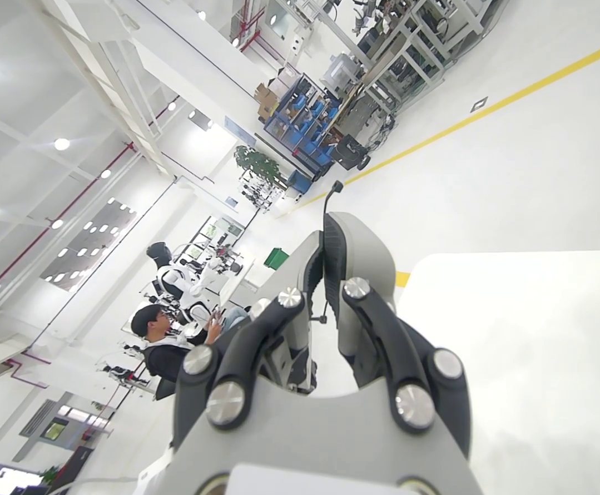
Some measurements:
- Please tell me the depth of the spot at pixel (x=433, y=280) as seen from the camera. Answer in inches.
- Roughly 18.4 inches.
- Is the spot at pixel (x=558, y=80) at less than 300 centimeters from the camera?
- Yes
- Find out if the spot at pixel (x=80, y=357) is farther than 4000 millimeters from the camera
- Yes
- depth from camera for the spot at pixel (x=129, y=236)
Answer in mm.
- Its depth is about 6453 millimeters.
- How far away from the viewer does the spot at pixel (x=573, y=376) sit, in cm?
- That's 24.5 centimeters.
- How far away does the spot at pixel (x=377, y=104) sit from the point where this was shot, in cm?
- Depth: 389.1 centimeters.
